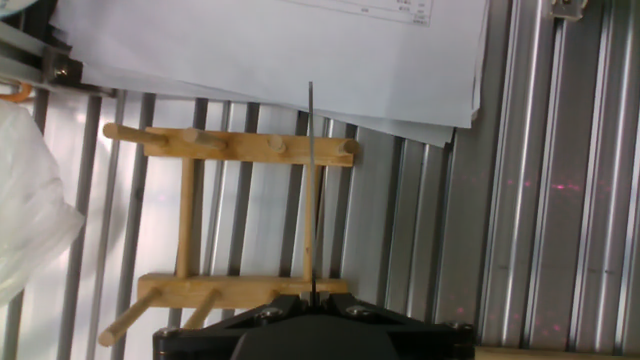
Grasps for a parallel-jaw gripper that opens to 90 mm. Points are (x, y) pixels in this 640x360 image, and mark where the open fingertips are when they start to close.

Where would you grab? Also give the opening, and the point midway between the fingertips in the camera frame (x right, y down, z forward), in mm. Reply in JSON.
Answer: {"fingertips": [[205, 165], [210, 120]], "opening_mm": 31, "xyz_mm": [-81, -23, 318]}

